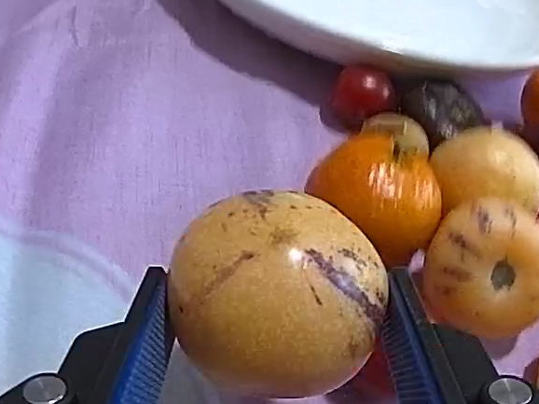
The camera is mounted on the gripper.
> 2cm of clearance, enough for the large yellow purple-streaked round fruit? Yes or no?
no
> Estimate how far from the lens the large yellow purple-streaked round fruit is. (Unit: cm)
9.8cm
